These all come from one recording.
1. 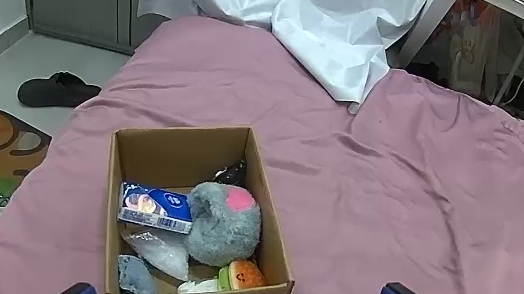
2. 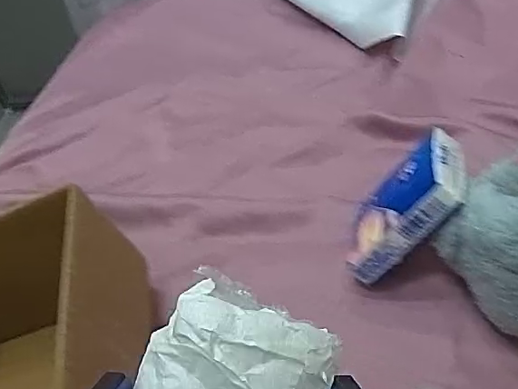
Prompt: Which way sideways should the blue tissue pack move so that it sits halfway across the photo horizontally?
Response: left

